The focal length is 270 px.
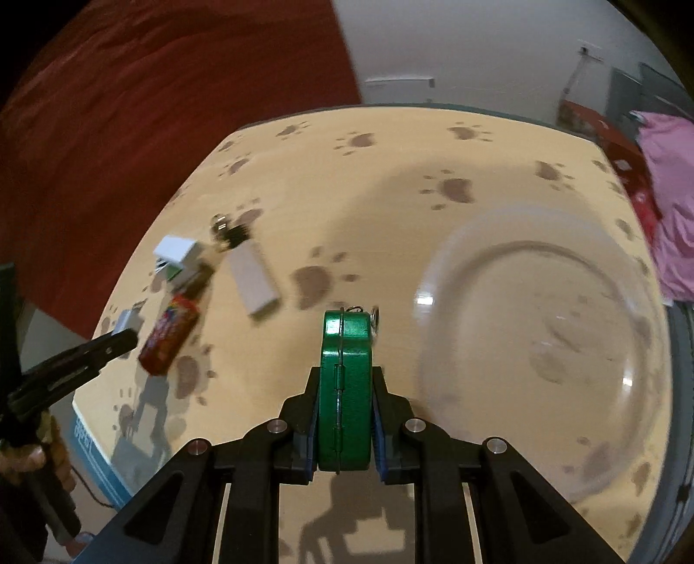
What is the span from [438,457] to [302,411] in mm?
47

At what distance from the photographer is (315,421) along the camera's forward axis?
0.273 ft

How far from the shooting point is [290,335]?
0.216m

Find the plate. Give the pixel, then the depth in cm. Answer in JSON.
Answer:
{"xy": [542, 347], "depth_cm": 16.0}

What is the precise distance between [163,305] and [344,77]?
4.650 feet

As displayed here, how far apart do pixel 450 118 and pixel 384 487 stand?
46.1 centimetres

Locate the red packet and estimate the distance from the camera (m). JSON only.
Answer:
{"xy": [171, 334], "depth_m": 0.227}

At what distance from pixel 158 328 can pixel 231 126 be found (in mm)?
568

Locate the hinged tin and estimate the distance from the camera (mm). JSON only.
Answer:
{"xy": [346, 391], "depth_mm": 92}

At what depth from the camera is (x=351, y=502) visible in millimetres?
147

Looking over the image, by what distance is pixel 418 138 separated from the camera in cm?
30.2

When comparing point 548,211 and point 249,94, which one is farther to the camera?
point 249,94

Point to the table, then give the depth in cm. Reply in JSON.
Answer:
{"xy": [369, 208], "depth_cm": 25.8}

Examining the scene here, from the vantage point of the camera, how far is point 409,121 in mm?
329

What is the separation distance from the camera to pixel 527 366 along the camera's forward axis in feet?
0.519

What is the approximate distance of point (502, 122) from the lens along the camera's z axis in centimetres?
29.3

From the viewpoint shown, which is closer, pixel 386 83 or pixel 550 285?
pixel 550 285

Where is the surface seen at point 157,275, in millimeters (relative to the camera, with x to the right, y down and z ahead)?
(-271, -43, 310)

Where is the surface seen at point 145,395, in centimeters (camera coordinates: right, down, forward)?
(-22.8, 10.1, 22.6)

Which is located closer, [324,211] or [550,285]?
[550,285]

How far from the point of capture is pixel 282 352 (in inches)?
8.30
